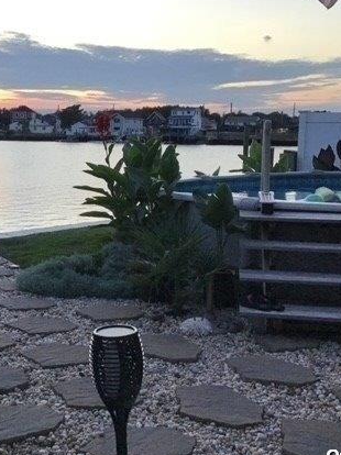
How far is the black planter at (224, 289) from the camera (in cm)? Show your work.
Opposite edges: (225, 269), (225, 308)
Actual size: about 31.4 cm
Size in the image = 308 - 269 = 39 px
Focal length: about 670 px
Depth = focal length * actual size / size in the image = 670 * 31.4 / 39 = 539.4 cm
